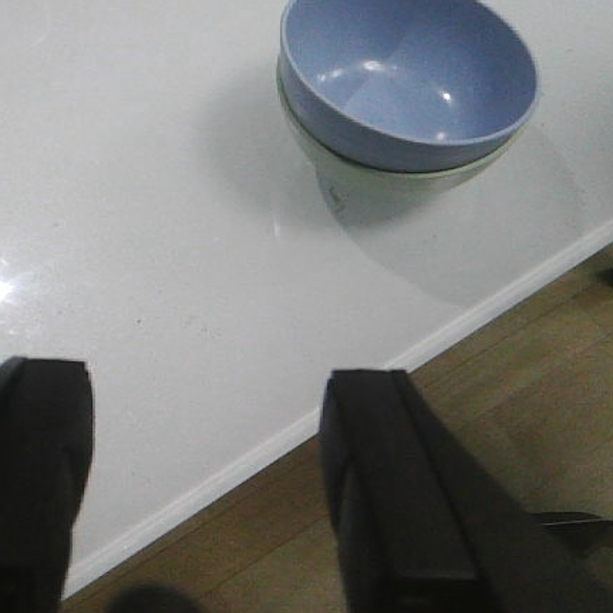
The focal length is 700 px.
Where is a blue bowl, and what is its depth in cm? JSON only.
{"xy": [403, 73], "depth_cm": 41.3}
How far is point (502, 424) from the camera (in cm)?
111.0
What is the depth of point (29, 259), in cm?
39.4
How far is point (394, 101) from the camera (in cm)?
41.3
